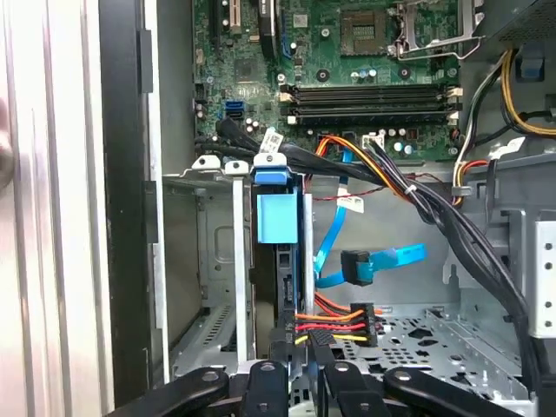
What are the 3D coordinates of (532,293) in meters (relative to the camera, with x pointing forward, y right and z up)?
(0.178, 0.134, -0.042)

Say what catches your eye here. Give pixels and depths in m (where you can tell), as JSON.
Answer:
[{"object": "disk", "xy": [281, 282], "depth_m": 0.189}, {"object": "multicoloured power plug", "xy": [334, 323]}, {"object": "blue data cable", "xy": [374, 264]}, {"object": "metal drive cage", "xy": [205, 261], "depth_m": 0.342}]

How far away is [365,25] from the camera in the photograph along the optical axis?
1.031ft

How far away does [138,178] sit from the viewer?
169mm

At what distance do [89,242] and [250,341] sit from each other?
0.244 m

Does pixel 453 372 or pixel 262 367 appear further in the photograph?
pixel 453 372

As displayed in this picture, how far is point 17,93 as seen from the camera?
0.350m

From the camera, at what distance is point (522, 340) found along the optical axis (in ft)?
0.657

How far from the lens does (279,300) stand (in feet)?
0.622

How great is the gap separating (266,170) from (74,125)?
0.268m

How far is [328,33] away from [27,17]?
30.5 centimetres

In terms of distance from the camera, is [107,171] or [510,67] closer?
[107,171]

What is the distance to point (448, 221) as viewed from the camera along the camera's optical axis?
24.2 cm

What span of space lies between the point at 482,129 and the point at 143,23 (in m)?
0.302

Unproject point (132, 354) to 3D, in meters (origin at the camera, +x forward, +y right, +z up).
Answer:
(0.172, -0.072, -0.071)

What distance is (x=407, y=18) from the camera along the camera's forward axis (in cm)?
30.8

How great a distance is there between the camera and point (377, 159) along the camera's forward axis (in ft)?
0.910

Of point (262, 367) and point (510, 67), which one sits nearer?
point (262, 367)
